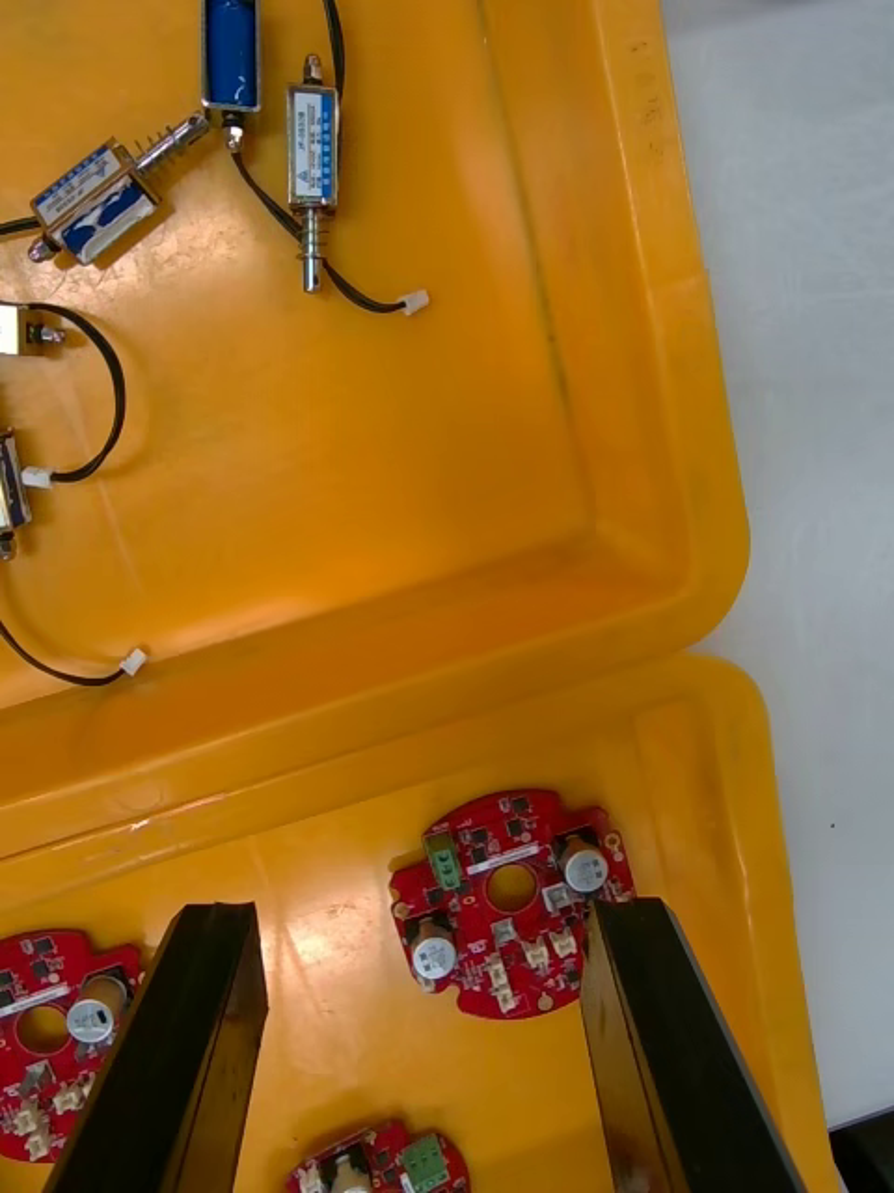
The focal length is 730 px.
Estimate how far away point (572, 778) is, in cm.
27.9
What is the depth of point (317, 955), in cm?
28.3
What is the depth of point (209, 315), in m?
0.222
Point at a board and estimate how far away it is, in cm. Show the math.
Position in the image: (505, 903)
Edges: (457, 987), (560, 799)
Apparent size = √((560 − 457)² + (987 − 799)²) = 214 px
True size ≈ 8.3 cm
Distance from the camera = focal length × true size ÷ apparent size = 730 × 8.3 ÷ 214 = 28.3 cm
